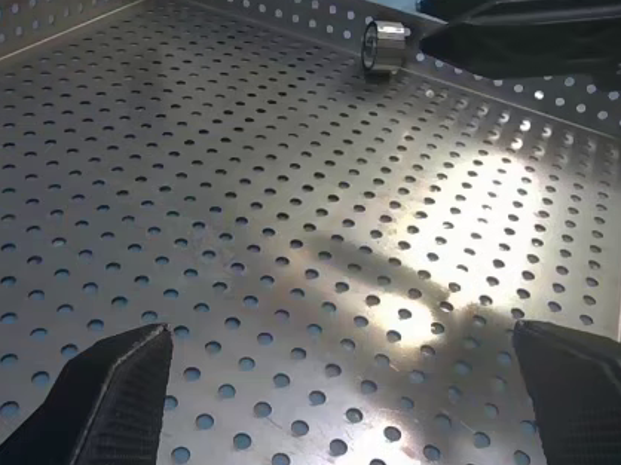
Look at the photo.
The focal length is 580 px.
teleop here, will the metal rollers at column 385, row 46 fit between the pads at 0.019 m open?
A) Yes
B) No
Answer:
B) No
